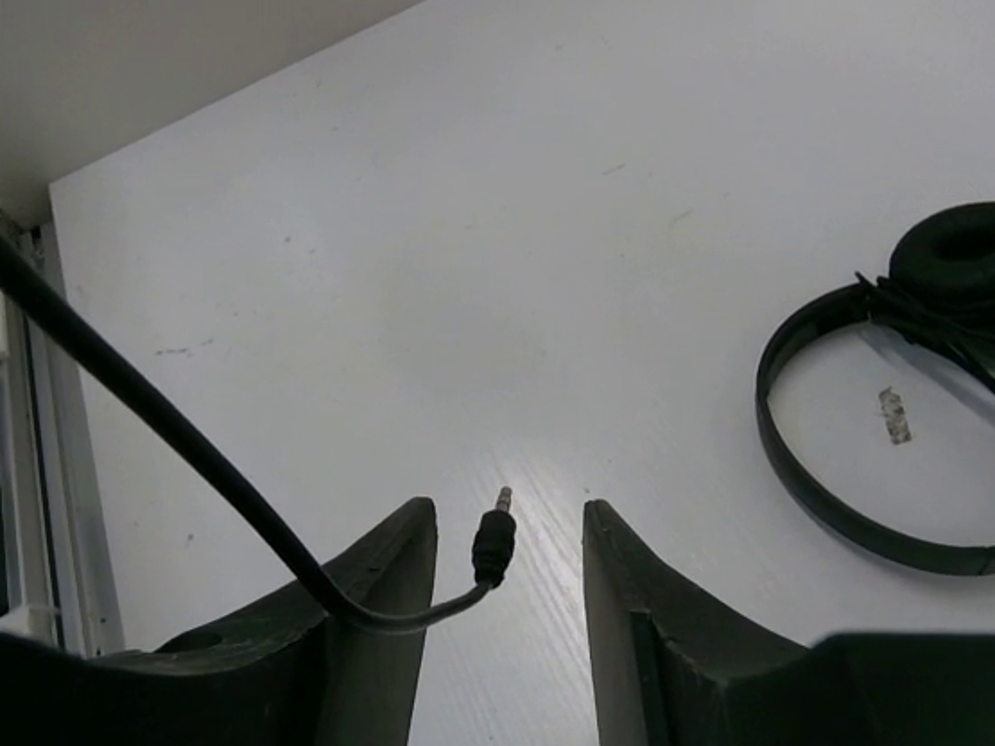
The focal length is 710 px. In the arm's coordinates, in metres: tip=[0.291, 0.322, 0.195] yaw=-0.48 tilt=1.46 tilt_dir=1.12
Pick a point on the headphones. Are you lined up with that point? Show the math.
Headphones: pixel (974, 269)
Going straight down, the gripper lands at: (601, 699)
Offset right in the image ≈ 0.178 m
Offset up in the image ≈ 0.163 m
Image right, in the arm's axes = (cos(yaw), sin(yaw)) = (cos(-0.48), sin(-0.48)) = (0.887, -0.462)
Image up, in the arm's axes = (-sin(yaw), cos(yaw)) = (0.462, 0.887)
Move = offset right * image right + offset up * image up = 0.178 * (0.887, -0.462) + 0.163 * (0.462, 0.887) = (0.233, 0.062) m
Target = tip + move = (0.291, 0.322) + (0.233, 0.062) = (0.524, 0.384) m
Distance to move = sqrt(0.233^2 + 0.062^2) = 0.241 m
Lined up (within 0.02 m)? 0.241 >= 0.02, so no
